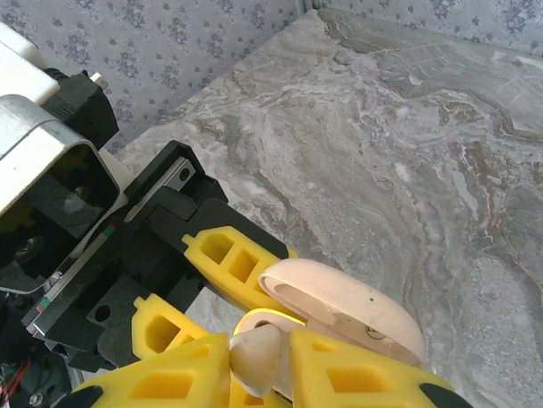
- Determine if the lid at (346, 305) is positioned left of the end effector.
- No.
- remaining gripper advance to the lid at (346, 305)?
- 0.9 cm.
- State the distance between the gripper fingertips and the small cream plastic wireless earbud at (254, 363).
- 0.5 cm.
